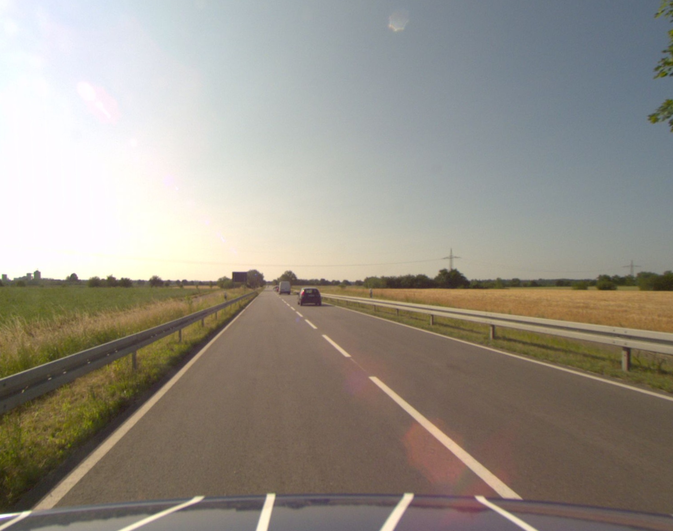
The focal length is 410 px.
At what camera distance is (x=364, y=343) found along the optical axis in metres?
11.6

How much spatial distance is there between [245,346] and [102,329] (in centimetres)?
388

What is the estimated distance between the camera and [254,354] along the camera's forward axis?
9792 mm

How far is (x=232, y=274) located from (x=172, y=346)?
58.5 metres

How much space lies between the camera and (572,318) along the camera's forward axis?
2280 cm

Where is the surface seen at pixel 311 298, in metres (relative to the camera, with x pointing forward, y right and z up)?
(29.68, -2.02, -2.40)

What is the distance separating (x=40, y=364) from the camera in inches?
262

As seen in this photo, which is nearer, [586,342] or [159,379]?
[159,379]

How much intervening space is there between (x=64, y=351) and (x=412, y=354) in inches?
311

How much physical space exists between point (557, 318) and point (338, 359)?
1829 centimetres

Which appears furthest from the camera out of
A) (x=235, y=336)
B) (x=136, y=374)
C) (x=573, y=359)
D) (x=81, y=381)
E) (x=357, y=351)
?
(x=235, y=336)

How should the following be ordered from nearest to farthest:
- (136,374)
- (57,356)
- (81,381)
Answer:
(81,381) < (136,374) < (57,356)

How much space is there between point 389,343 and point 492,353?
8.92ft

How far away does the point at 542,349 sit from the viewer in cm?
1028

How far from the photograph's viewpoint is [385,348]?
10665mm

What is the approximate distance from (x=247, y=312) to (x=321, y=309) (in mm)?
4849

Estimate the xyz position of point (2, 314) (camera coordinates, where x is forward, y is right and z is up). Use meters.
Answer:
(20.77, -19.44, -2.76)

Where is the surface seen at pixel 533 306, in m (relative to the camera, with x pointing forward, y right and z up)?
(29.40, 12.69, -2.77)

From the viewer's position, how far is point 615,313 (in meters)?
24.4

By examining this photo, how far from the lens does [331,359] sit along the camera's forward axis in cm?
921

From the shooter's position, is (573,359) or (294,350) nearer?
(573,359)

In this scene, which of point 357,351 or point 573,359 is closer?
point 573,359

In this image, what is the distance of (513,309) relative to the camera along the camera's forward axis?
28387mm
